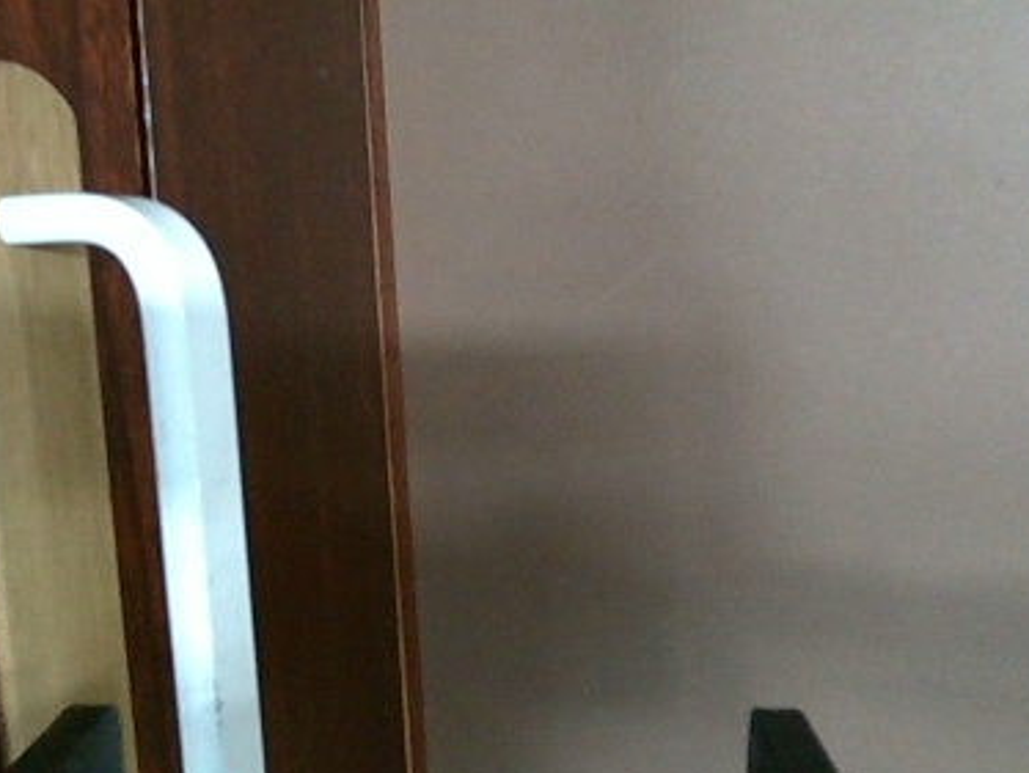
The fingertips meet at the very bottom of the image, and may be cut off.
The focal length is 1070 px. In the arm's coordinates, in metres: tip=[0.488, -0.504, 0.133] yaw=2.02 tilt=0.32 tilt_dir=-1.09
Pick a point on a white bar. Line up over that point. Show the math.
White bar: at (204, 570)
Where the gripper would land: (624, 530)
Error right in the picture ≈ -0.031 m
Error up in the picture ≈ 0.032 m (as if seen from straight overhead; perspective puts the point's pixel below the landing spot)
Picture right, in the arm's axes = (cos(yaw), sin(yaw)) = (cos(2.02), sin(2.02)) = (-0.434, 0.901)
Picture up, in the arm's axes = (-sin(yaw), cos(yaw)) = (-0.901, -0.434)
Move = error right × picture right + error up × picture up = -0.031 × (-0.434, 0.901) + 0.032 × (-0.901, -0.434) = (-0.015, -0.042) m
New position = tip + move = (0.488, -0.504) + (-0.015, -0.042) = (0.473, -0.546) m
Distance to move = √((-0.015)² + (-0.042)²) = 0.045 m
Lined up to begin with (within 0.02 m)? 0.045 ≥ 0.02, so no
